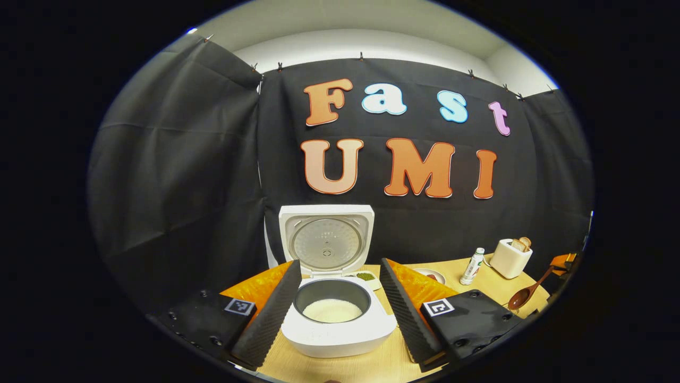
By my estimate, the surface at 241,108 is 72.6 centimeters from the camera.
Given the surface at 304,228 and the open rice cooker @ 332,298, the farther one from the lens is the open rice cooker @ 332,298.
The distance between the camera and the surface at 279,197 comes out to 95.7 centimeters.
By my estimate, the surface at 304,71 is 81.1 centimeters from the camera.
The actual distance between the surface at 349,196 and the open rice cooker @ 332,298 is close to 55.2 centimeters.
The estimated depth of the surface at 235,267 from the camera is 66.7 centimeters.
